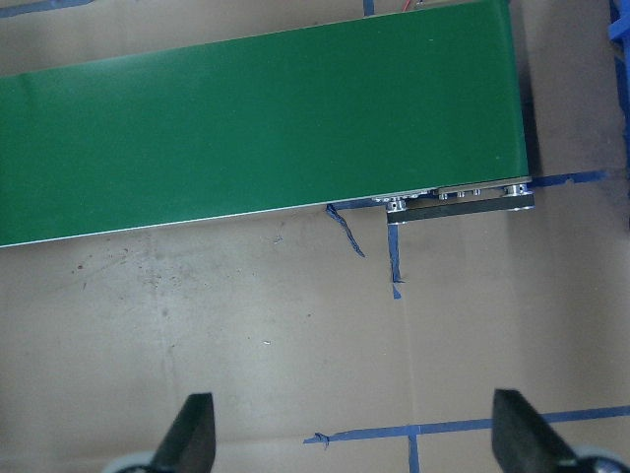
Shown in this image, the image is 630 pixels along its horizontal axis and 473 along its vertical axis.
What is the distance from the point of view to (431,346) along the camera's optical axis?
46.9 cm

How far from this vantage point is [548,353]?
0.46 metres

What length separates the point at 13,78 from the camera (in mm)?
407

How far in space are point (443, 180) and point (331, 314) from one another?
179 millimetres

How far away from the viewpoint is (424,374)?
471mm

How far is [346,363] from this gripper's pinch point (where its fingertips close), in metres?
0.32

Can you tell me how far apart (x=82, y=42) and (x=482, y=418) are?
0.57 m

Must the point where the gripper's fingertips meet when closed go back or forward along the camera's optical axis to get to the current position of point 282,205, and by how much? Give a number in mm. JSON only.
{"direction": "forward", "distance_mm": 237}

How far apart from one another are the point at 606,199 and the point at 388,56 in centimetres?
26.3

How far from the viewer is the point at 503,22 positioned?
15.15 inches

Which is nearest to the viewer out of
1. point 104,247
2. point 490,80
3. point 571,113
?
point 490,80

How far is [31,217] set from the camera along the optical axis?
0.41 metres

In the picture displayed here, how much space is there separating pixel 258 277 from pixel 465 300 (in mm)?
213

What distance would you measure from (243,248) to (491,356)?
0.907 feet

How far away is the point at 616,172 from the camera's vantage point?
451 mm

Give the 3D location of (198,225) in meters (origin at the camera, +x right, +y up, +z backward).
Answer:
(-0.123, 0.012, -0.476)

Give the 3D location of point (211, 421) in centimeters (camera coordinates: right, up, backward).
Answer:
(-3.3, -5.8, -14.4)

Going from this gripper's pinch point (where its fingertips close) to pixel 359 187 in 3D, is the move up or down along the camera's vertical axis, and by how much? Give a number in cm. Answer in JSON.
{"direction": "up", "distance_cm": 10.0}

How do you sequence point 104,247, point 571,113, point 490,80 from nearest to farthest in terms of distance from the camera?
1. point 490,80
2. point 571,113
3. point 104,247

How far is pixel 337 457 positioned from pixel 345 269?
0.20 m

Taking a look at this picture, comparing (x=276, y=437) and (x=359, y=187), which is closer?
(x=359, y=187)

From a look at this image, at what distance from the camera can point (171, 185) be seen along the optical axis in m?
0.40

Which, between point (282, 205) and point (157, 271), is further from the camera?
point (157, 271)

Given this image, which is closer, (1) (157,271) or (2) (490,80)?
(2) (490,80)

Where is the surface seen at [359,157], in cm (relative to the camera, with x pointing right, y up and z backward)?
(3.7, 6.8, -39.4)

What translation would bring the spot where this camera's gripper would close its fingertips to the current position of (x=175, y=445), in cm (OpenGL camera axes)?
(-4.7, 0.6, 4.6)

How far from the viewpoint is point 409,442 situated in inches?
18.67
